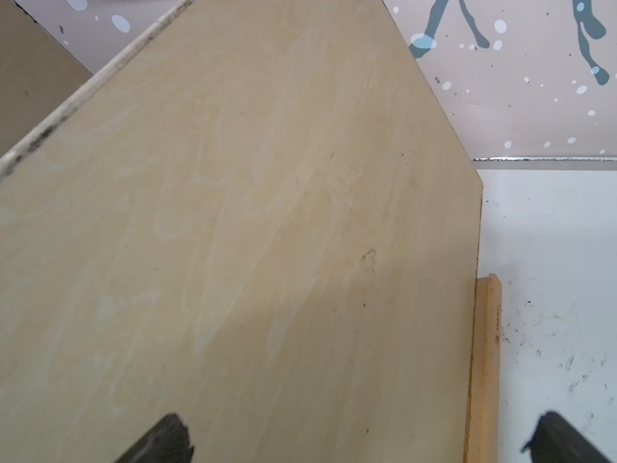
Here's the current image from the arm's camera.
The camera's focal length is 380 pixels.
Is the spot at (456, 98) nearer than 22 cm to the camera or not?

No.

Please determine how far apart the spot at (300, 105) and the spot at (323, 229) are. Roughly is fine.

That's roughly 0.06 m.

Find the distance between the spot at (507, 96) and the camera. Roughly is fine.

The depth is 0.45 m.

